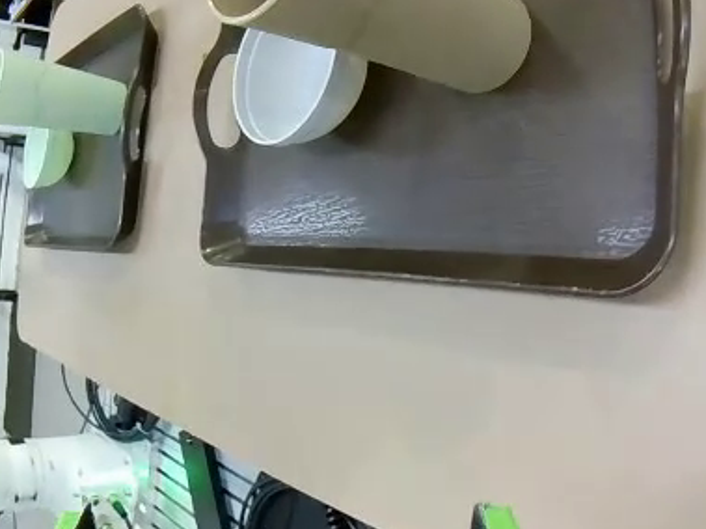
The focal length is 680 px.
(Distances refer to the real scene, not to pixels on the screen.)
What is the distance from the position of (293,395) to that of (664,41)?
34.5cm

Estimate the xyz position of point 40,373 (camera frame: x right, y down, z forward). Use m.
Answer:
(-1.809, 0.613, 3.592)

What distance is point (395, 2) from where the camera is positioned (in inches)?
11.18

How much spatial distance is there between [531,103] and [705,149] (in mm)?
102

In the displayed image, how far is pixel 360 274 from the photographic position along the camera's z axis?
1.384 feet

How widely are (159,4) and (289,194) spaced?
14.75 inches

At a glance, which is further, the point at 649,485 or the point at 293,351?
the point at 293,351

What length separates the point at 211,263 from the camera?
23.16 inches

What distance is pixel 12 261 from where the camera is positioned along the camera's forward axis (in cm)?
397.8

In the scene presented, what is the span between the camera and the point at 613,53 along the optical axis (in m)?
0.320

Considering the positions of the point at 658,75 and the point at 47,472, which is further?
the point at 47,472

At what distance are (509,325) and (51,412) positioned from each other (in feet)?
11.625

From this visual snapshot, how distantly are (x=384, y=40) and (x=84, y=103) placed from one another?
0.521 meters

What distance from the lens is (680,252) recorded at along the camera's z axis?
0.958 ft

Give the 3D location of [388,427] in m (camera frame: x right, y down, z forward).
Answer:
(0.023, 0.102, 0.418)

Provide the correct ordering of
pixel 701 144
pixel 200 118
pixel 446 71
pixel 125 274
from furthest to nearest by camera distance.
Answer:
1. pixel 125 274
2. pixel 200 118
3. pixel 446 71
4. pixel 701 144

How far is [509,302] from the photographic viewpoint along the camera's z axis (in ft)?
1.189

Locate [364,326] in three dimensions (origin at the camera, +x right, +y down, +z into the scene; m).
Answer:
(0.008, 0.041, 0.442)

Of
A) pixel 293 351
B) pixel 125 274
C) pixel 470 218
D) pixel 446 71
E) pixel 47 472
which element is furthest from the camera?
pixel 47 472

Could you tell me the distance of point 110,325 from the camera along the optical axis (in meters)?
0.746

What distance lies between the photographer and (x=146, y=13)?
71.0 cm

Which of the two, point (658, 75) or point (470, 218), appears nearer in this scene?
point (658, 75)

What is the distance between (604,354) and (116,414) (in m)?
0.834
